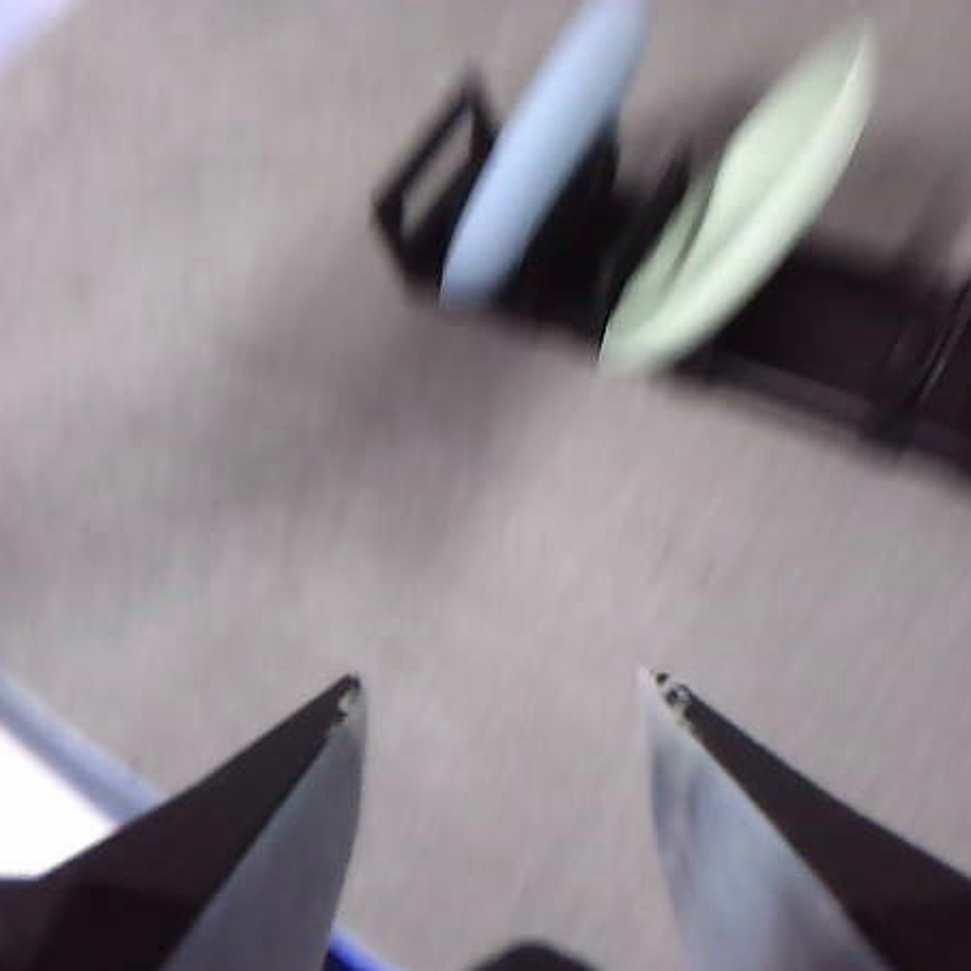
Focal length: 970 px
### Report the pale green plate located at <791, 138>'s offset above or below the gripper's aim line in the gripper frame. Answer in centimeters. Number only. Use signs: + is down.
-7.1

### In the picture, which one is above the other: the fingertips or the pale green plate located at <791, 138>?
the pale green plate located at <791, 138>

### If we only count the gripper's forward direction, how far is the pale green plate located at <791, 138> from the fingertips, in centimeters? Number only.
38.2

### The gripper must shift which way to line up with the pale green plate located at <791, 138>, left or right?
right

